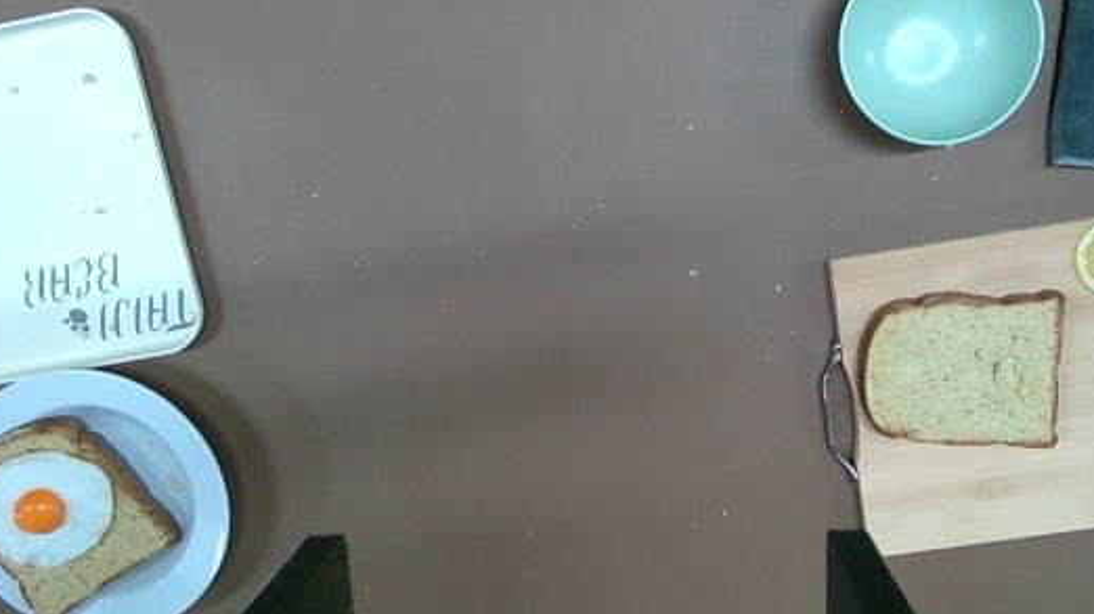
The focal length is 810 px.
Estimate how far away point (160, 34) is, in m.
0.602
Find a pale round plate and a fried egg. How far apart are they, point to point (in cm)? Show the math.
Pale round plate: at (187, 478), depth ≈ 62.8 cm
Fried egg: at (49, 516), depth ≈ 60.6 cm
Offset in the image plane ≈ 9.5 cm
Depth offset = 62.8 − 60.6 = 2.2 cm
Straight-line distance = √(offset in the image plane² + depth offset²) = √(9.5² + 2.2²) = 9.8 cm
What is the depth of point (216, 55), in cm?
60.2
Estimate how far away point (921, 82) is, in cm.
57.0
